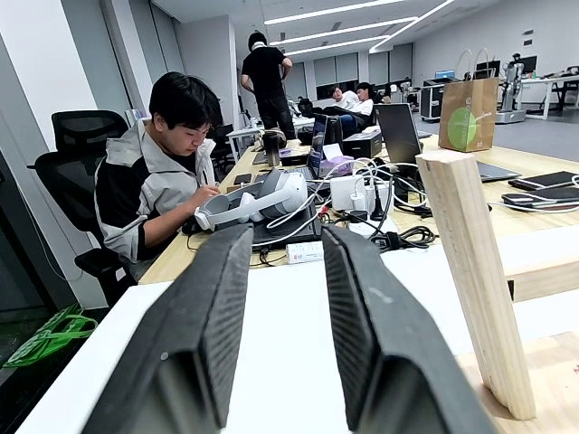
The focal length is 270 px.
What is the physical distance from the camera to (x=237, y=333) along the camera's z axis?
7.5 centimetres

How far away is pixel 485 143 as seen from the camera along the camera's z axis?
1.124 meters

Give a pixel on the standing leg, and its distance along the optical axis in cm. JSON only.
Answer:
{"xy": [476, 279], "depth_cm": 18.1}

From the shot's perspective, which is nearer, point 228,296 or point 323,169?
point 228,296

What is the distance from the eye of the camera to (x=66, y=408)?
30.3 cm

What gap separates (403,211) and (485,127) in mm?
742

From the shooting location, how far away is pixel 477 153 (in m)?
1.108

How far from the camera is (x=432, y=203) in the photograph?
19.6cm

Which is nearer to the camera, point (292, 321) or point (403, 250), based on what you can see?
point (292, 321)

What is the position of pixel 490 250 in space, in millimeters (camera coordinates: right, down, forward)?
(128, 16, 173)

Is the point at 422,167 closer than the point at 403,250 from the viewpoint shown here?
Yes

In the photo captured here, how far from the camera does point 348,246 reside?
0.075 metres

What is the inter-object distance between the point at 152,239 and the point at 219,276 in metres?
0.906

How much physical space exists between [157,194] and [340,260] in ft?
3.180

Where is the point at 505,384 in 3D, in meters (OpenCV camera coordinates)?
(0.163, 0.120, 0.204)

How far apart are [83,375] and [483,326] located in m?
0.436

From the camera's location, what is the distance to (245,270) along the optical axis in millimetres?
86

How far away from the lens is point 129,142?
91.5 cm
